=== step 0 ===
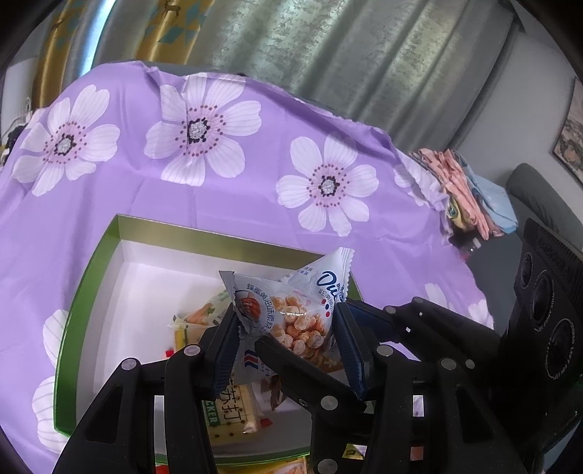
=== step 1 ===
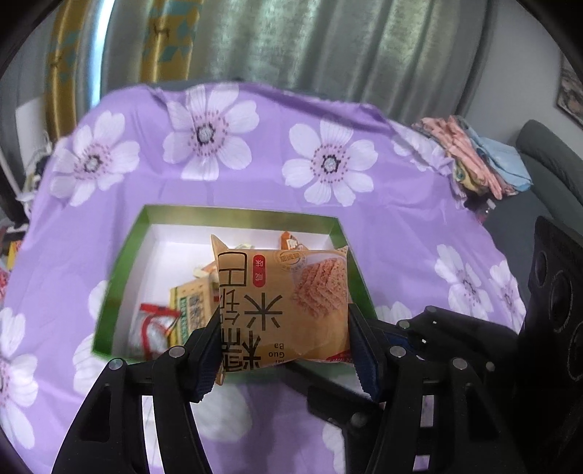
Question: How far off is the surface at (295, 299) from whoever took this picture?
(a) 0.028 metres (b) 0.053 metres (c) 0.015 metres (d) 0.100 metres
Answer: d

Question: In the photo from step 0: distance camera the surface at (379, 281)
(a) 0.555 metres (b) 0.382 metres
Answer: b

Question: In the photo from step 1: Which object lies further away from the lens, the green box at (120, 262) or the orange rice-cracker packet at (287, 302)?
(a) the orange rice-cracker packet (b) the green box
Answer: b

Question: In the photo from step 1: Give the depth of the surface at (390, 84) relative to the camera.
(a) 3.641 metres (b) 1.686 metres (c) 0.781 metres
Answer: c

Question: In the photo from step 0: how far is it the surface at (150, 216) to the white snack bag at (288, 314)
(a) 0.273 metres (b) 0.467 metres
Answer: a

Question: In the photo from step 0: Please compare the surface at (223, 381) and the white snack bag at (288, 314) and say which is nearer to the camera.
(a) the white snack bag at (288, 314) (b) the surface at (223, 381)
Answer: b

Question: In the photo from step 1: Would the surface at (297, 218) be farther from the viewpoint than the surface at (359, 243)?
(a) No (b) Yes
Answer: a

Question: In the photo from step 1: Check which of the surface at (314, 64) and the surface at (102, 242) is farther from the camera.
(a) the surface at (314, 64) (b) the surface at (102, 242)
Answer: a

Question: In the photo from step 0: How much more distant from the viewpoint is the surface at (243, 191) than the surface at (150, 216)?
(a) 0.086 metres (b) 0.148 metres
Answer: b

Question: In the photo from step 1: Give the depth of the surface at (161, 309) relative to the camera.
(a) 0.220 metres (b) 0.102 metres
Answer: a

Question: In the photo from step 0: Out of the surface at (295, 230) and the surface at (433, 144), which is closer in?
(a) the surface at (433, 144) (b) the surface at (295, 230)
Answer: b

